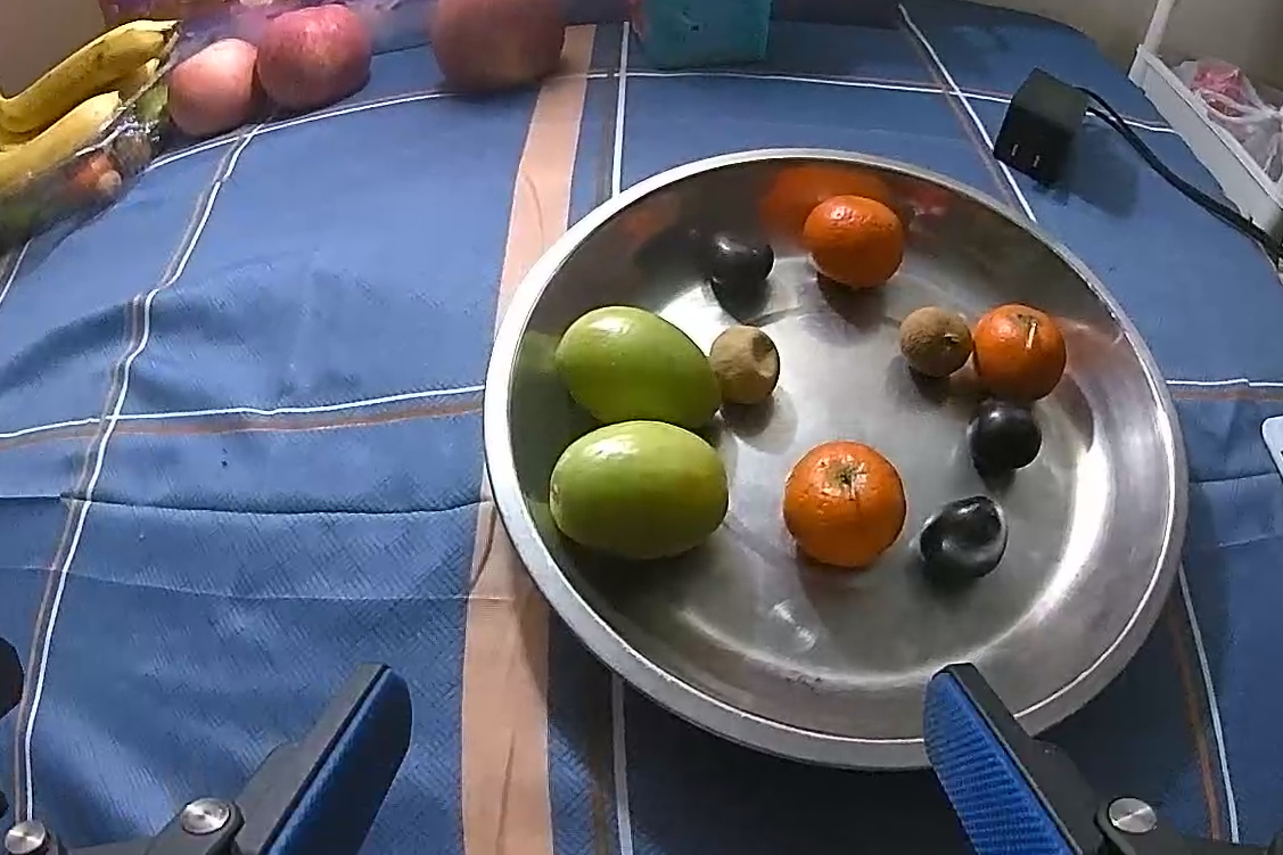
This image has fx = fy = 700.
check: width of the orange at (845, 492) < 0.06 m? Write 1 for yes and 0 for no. 1
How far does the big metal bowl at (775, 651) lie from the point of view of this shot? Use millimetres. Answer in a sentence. The z-distance from the camera to the big metal bowl at (775, 651) is 198 mm.
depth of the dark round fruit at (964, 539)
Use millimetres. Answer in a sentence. The camera is separated from the dark round fruit at (964, 539) by 193 mm.
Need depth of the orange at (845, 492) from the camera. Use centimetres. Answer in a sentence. The orange at (845, 492) appears at a camera distance of 19.1 cm.
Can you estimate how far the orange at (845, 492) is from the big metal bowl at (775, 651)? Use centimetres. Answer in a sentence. The vector from the big metal bowl at (775, 651) to the orange at (845, 492) has a length of 5.1 cm.
